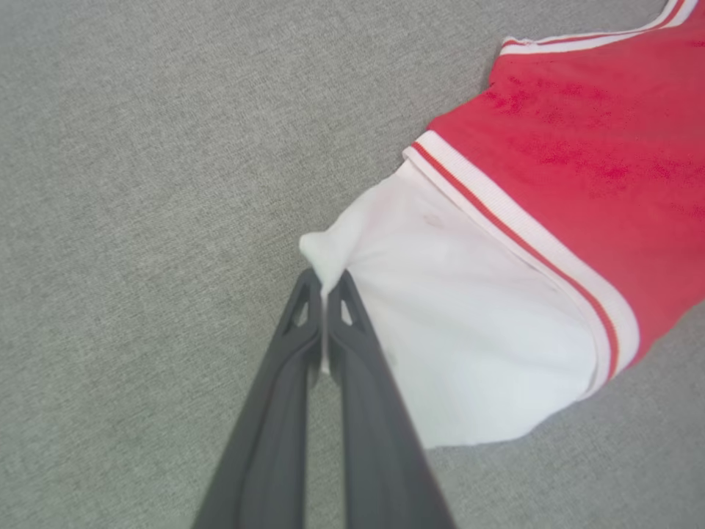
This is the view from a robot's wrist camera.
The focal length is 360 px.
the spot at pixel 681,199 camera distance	176 mm
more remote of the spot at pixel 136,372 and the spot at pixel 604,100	the spot at pixel 604,100
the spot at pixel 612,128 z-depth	182 mm
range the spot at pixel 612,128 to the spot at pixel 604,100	17 mm
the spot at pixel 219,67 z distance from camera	186 mm
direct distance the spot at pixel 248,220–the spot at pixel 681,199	213 mm
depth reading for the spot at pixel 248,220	171 mm
